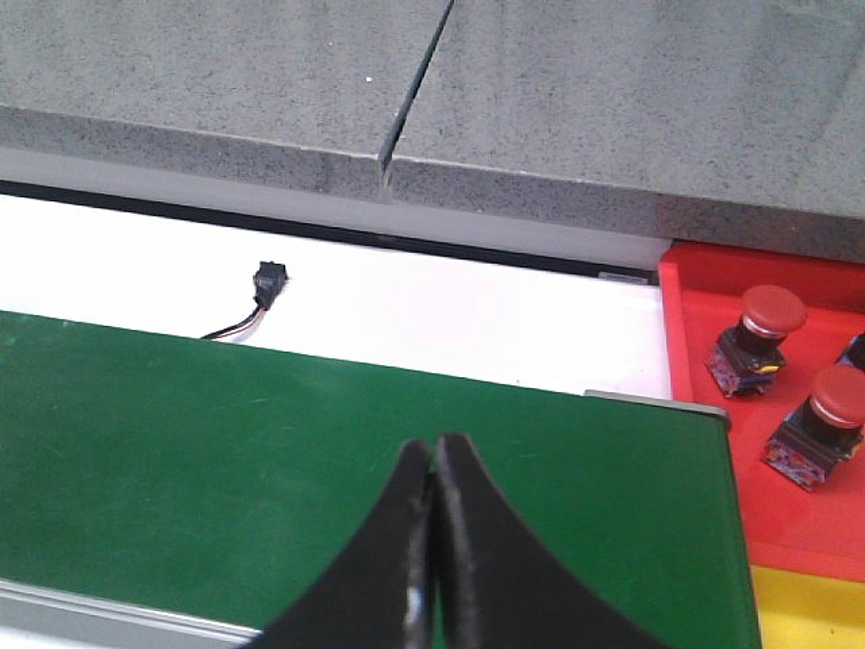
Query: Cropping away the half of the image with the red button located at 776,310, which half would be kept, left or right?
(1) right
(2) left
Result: (2)
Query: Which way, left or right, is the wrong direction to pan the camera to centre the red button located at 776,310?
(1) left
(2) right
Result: (1)
